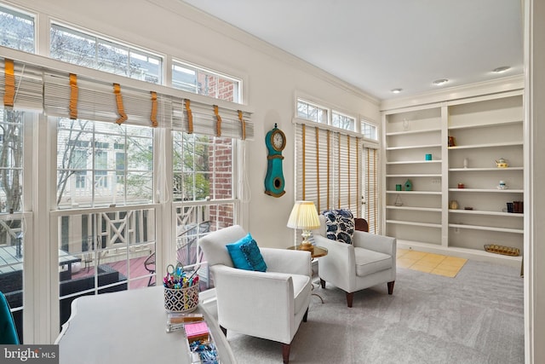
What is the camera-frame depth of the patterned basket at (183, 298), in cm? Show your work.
Edge pixels: (164, 298), (199, 298)
Actual size parallel to the image plane ~ 15.4 cm
Size in the image = 199 - 164 = 35 px
Focal length ~ 290 px
Depth = focal length * actual size / size in the image = 290 * 15.4 / 35 = 127.6 cm
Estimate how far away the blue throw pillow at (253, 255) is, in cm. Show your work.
Edge pixels: (248, 235), (264, 272)
Actual size parallel to the image plane ~ 34.1 cm
Size in the image = sqrt((264 - 248)**2 + (272 - 235)**2) = 40 px
Depth = focal length * actual size / size in the image = 290 * 34.1 / 40 = 247.2 cm
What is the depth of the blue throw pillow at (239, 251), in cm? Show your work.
Edge pixels: (247, 233), (247, 270)
Actual size parallel to the image plane ~ 30.3 cm
Size in the image = 270 - 233 = 37 px
Depth = focal length * actual size / size in the image = 290 * 30.3 / 37 = 237.5 cm
